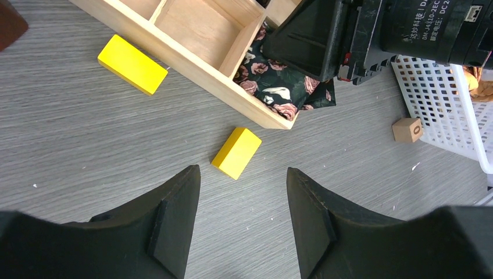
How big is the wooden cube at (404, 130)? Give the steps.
True span ~ 4.4 cm
Opposite edges: (393, 130), (422, 130)
Span in pixels = 422 - 393 = 29 px
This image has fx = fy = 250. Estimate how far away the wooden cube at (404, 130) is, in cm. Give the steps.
Distance = focal length * true span / span in pixels = 250 * 4.4 / 29 = 37.9 cm
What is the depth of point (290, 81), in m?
0.22
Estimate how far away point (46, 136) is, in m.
0.20
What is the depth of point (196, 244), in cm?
27.2
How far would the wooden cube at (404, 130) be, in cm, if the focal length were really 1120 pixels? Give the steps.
Distance = focal length * true span / span in pixels = 1120 * 4.4 / 29 = 169.9 cm
